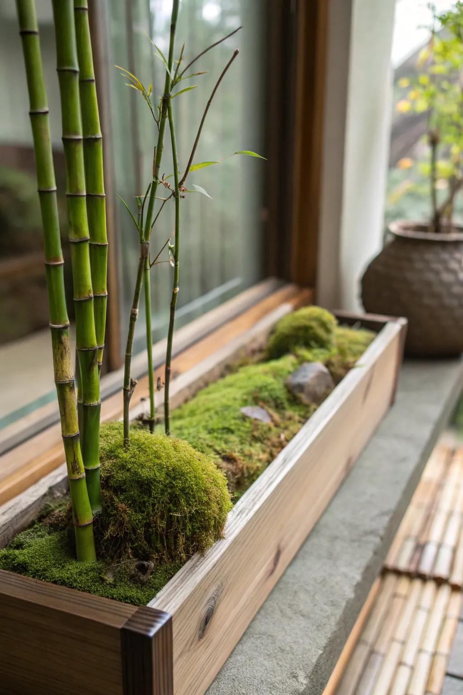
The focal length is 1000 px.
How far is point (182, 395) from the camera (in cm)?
142.1
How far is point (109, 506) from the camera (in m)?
1.025
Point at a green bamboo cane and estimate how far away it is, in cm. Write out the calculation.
Location: (177, 194)
Endpoints: (167, 433), (236, 49)
Span in the image = √((236 - 167)² + (433 - 49)²) = 390 px
True span ≈ 40.5 cm
Distance from the camera = focal length · true span / span in the image = 1000 · 40.5 / 390 = 103.8 cm
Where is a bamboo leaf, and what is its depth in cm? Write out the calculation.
Location: (159, 55)
Endpoints: (146, 31), (171, 78)
Span in the image = √((171 - 146)² + (78 - 31)²) = 53 px
True span ≈ 5.1 cm
Distance from the camera = focal length · true span / span in the image = 1000 · 5.1 / 53 = 96.2 cm
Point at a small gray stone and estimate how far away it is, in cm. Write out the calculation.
Location: (311, 382)
Endpoints: (286, 383), (333, 382)
Span in the image = √((333 - 286)² + (383 - 382)²) = 47 px
True span ≈ 6.9 cm
Distance from the camera = focal length · true span / span in the image = 1000 · 6.9 / 47 = 146.8 cm
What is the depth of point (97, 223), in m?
0.954
